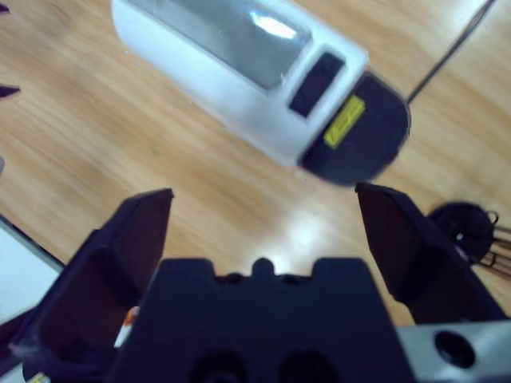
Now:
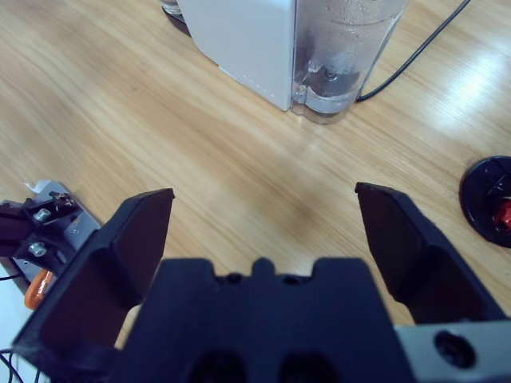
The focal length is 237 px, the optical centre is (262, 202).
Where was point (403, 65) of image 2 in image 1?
hidden
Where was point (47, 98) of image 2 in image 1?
[76, 162]
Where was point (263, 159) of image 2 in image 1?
[272, 212]
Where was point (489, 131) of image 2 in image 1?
[454, 179]
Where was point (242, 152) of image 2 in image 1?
[255, 207]
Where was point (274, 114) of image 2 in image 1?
[278, 172]
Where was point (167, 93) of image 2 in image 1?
[184, 155]
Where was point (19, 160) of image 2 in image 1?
[73, 221]
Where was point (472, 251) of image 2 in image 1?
hidden
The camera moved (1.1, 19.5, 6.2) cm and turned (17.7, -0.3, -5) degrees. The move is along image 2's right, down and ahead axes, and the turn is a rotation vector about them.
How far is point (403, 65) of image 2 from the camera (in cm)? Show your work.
In image 1: hidden, so can't triangulate
Depth ≈ 32.2 cm
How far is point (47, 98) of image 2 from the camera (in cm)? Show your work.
In image 1: (76, 162)
Lens distortion: too large to triangulate
Depth ≈ 36.2 cm
